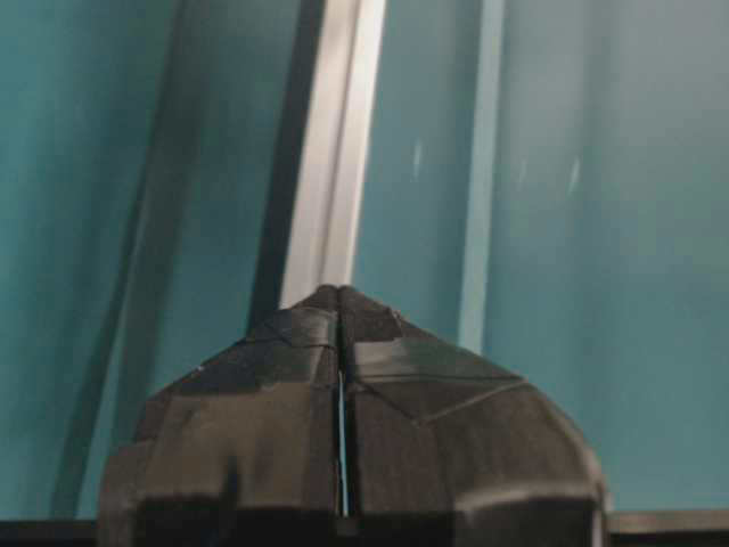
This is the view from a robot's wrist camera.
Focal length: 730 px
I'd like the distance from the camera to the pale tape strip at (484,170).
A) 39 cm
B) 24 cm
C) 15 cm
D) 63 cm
A) 39 cm
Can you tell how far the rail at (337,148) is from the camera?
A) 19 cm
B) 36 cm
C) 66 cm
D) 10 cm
B) 36 cm
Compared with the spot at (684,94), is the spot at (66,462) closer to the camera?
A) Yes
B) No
A) Yes
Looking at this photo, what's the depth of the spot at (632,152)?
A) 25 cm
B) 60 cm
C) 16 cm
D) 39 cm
D) 39 cm
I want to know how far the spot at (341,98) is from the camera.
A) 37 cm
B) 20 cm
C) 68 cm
A) 37 cm
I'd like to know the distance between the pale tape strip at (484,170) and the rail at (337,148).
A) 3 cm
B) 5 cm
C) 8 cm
C) 8 cm
